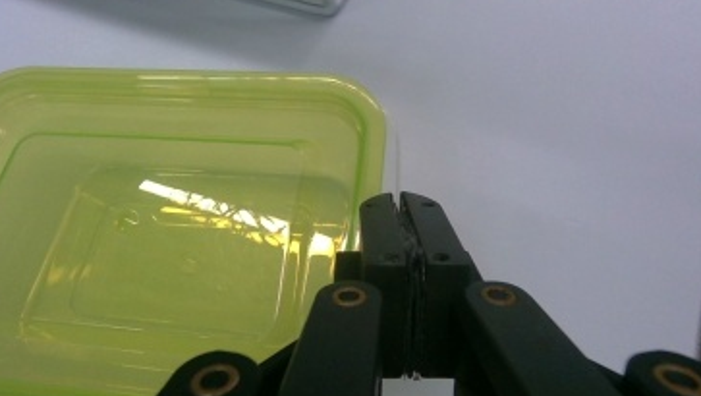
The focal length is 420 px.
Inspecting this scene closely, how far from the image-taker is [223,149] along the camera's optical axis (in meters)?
0.192

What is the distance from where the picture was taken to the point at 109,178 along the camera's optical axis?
193 millimetres

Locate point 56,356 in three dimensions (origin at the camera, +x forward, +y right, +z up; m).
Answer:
(0.163, -0.113, -0.061)

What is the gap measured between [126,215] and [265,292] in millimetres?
74

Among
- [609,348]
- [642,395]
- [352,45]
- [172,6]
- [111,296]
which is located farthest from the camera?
[172,6]

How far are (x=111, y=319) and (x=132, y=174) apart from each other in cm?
6.4

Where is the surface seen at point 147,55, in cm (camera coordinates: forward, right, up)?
(22.2, -10.6, 7.5)

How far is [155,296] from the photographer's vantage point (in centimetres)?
16.9

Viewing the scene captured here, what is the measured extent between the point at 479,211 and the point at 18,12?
0.912 feet

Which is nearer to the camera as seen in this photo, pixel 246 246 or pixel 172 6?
pixel 246 246

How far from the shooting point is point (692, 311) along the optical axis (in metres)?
0.147

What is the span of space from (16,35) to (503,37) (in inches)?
10.35

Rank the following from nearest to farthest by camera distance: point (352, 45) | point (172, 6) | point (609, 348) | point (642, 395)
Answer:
point (642, 395) → point (609, 348) → point (352, 45) → point (172, 6)

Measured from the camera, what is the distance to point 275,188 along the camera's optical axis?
0.182 m

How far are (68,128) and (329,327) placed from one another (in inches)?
7.90

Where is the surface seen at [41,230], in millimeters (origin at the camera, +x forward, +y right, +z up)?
(186, -136, -14)

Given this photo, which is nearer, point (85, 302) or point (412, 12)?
point (85, 302)

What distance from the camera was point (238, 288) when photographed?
6.56 inches

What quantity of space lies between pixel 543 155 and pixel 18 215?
234mm

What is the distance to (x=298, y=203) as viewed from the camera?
178 mm

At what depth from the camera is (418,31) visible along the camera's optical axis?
0.211 meters

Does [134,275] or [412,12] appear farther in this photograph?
[412,12]

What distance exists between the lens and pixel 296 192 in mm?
181
